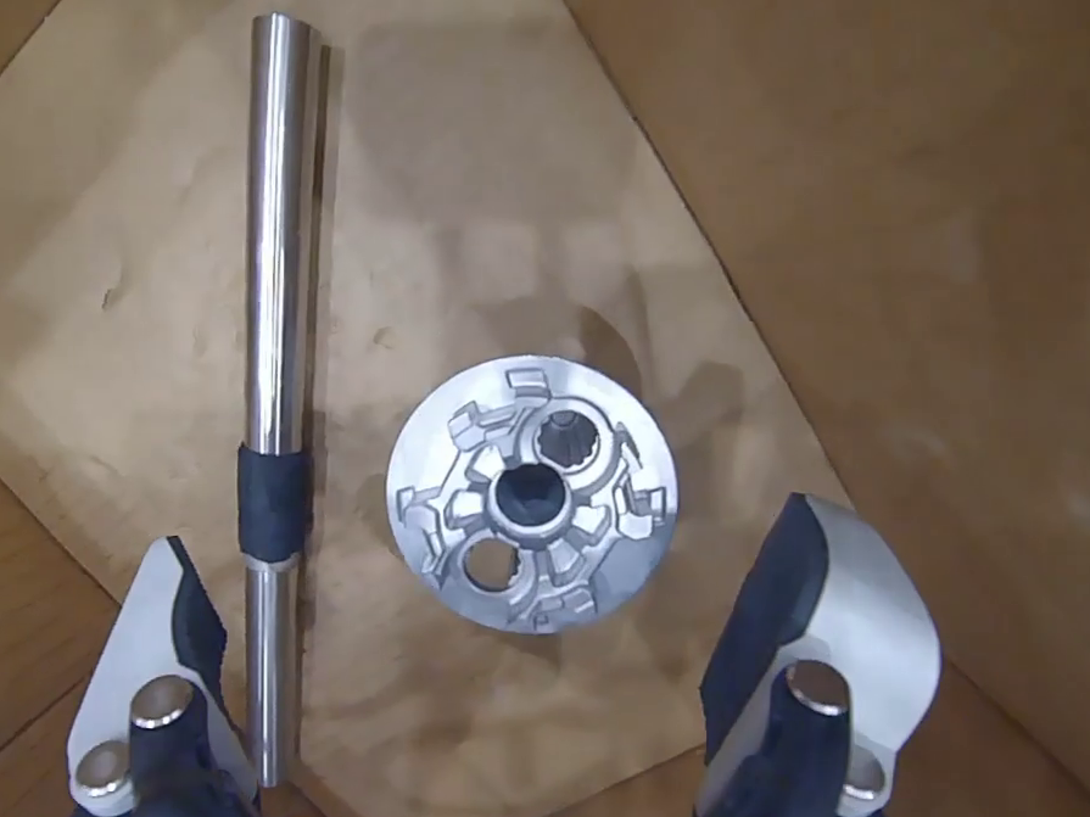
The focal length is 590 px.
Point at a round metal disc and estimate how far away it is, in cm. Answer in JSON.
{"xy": [540, 457], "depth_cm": 11.5}
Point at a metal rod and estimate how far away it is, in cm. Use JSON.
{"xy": [285, 50], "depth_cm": 13.3}
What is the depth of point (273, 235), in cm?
14.8
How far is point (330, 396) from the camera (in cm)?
17.2
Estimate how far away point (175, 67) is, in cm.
14.7
